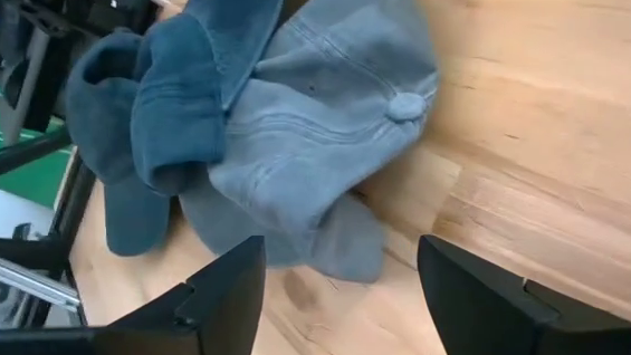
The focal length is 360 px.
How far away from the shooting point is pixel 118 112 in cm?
27.1

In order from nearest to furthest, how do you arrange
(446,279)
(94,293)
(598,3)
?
(446,279), (598,3), (94,293)

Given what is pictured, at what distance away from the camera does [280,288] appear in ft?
0.778

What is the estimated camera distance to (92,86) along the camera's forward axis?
26.4cm

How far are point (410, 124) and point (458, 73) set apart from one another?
0.169 ft

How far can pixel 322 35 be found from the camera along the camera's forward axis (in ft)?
0.633

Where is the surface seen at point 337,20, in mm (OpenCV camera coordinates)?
(12, -82, 190)

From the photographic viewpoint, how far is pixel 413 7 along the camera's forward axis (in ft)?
0.594

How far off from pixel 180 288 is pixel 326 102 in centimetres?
13.9

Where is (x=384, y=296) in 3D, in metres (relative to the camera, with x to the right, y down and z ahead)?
(0.036, 0.062, 0.186)

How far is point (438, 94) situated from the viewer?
0.189 m

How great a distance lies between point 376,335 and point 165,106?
0.555 ft

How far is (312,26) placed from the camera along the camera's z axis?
199mm

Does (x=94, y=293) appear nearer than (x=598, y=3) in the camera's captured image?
No

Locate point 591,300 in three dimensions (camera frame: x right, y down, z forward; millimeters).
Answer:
(101, 45, 130)

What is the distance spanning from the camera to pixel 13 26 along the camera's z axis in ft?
2.777

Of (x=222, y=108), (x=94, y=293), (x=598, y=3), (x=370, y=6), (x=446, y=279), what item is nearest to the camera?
(x=446, y=279)

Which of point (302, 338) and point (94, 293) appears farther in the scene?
point (94, 293)

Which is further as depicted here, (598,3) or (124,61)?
(124,61)

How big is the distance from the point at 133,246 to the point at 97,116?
123 millimetres

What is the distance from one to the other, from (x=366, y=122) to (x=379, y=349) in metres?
0.115

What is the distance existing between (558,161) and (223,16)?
19.9 centimetres

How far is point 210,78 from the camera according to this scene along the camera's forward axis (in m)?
0.215
